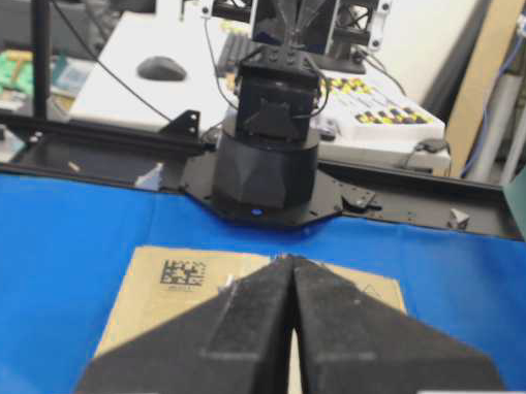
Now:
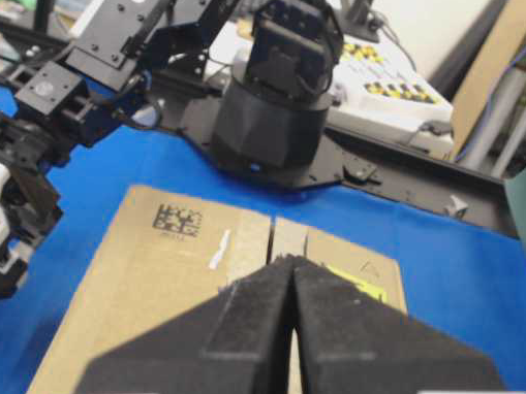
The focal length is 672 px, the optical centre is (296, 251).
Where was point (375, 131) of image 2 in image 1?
[372, 158]
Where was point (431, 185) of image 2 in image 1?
[431, 202]
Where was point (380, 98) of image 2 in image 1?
[373, 126]
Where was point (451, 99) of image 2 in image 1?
[447, 115]
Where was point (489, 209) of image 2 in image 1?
[491, 216]
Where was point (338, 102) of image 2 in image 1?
[332, 137]
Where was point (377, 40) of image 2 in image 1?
[363, 71]
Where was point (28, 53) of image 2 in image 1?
[32, 139]
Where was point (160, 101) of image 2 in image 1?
[159, 164]
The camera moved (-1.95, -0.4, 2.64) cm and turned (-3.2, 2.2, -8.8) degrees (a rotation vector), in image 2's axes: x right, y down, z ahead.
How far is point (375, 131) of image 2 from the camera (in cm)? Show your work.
Match in image 1: (372, 158)
Lens distortion: small
Without the rotation = (372, 158) rotated by (3.2, -2.2, 8.8) degrees = (363, 131)
Shift in x = 363 - 375 = -12 px
Pixels from centre = 363 - 296 = 67 px
Depth = (focal length · move right - pixels from centre · move ahead) / shift = (672 · (-1.95) - 67 · 2.64) / (-12) = (-1310.4 - 176.88) / (-12) = -1487.28 / (-12) = 123.9 cm
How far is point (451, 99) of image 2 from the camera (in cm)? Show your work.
Match in image 1: (447, 115)
Lens distortion: small
Without the rotation = (447, 115) rotated by (3.2, -2.2, 8.8) degrees = (444, 100)
Shift in x = 444 - 451 = -7 px, too small to triangulate
Depth ≈ 298.8 cm
